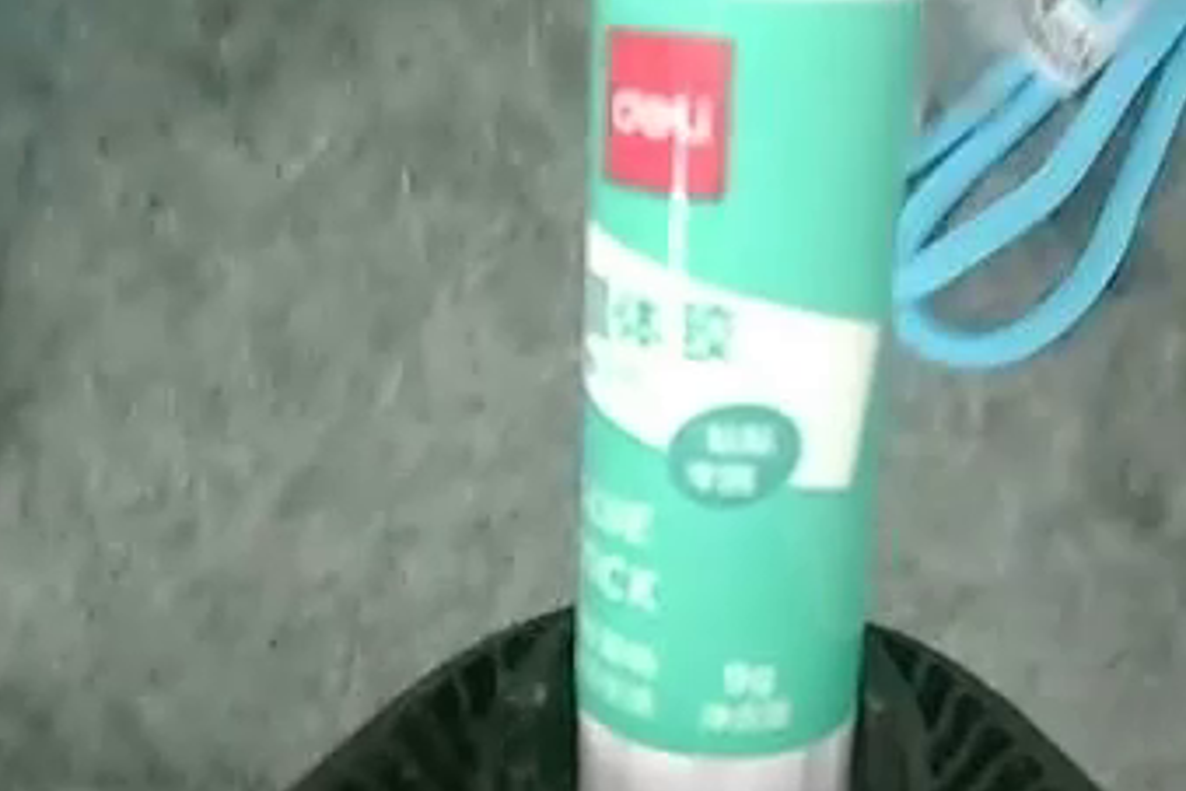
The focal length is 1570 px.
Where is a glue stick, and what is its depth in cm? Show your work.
Position in the image: (729, 208)
Edge pixels: (585, 235), (889, 250)
Apparent size = sqrt((889 - 585)^2 + (250 - 235)^2) = 304 px
Real size ≈ 2.1 cm
Distance = focal length * real size / apparent size = 1570 * 2.1 / 304 = 10.8 cm
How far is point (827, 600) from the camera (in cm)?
11.5
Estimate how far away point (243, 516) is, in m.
0.242
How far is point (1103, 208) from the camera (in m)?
0.244
